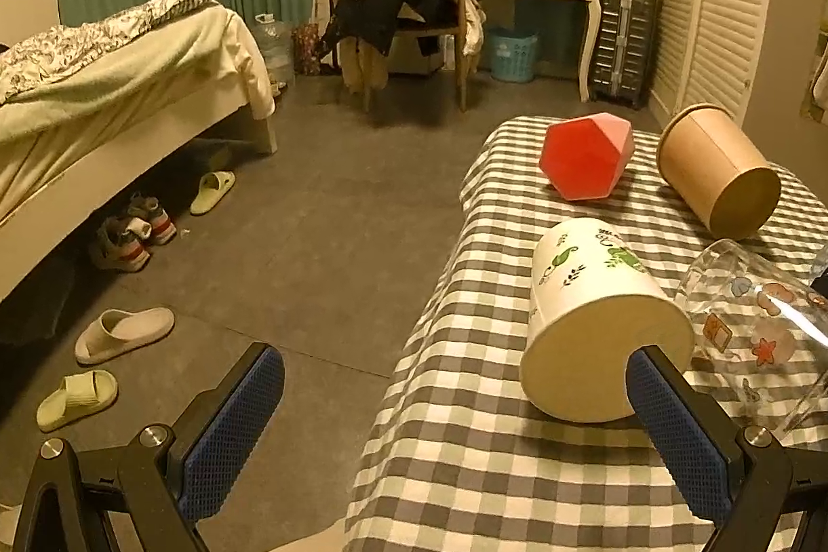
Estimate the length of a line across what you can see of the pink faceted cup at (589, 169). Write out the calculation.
True span ~ 6.4 cm
Endpoints: (580, 116), (595, 200)
Span in pixels = sqrt((595 - 580)**2 + (200 - 116)**2) = 85 px
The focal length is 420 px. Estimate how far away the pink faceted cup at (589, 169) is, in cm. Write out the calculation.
Depth = focal length * true span / span in pixels = 420 * 6.4 / 85 = 31.6 cm
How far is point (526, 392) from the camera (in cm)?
15.7
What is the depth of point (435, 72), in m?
2.38
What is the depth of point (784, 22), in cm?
79.3
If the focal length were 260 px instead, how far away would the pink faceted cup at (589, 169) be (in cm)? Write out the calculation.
Depth = focal length * true span / span in pixels = 260 * 6.4 / 85 = 19.6 cm
